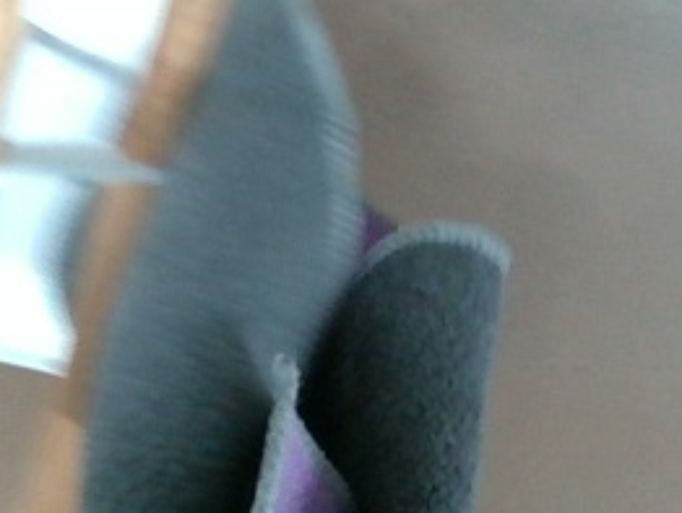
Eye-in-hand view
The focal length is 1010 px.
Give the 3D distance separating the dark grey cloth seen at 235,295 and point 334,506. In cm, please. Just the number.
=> 4.4
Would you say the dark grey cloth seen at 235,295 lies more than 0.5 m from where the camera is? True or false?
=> false
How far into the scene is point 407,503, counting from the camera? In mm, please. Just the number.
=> 191
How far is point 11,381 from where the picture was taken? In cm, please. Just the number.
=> 38.2
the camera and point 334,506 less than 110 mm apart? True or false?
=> false
